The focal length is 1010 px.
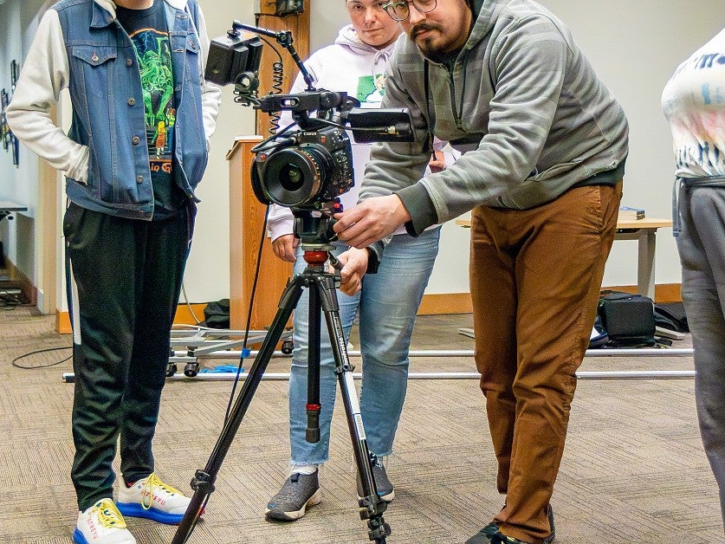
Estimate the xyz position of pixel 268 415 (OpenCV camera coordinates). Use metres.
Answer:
(-0.35, 0.53, 3.71)

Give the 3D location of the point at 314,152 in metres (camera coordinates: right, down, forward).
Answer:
(-0.08, -0.19, 1.62)

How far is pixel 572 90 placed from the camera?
2.05 meters

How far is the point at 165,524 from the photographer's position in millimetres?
2470

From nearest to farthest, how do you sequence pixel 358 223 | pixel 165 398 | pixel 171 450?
pixel 358 223 < pixel 171 450 < pixel 165 398

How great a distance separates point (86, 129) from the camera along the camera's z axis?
220cm

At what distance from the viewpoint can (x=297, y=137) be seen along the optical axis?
5.46 feet

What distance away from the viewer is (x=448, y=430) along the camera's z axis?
3511 millimetres

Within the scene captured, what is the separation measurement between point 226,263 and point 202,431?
2.49 meters

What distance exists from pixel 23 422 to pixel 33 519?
1099mm

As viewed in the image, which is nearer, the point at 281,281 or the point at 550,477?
the point at 550,477

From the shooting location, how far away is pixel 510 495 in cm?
213

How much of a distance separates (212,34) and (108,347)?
3755mm

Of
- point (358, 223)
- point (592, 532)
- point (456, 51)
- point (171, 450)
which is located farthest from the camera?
point (171, 450)

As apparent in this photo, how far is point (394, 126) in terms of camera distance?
1.72 meters

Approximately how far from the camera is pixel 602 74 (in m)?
6.65

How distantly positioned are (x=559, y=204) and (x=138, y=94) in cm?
94

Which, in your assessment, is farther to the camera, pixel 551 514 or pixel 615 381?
pixel 615 381

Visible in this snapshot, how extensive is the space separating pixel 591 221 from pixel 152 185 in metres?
0.94

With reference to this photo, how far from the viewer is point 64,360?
4758 millimetres

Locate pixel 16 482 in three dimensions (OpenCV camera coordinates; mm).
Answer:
(-985, 601, 2830)

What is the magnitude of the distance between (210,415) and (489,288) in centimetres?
176

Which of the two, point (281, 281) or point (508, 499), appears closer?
point (508, 499)
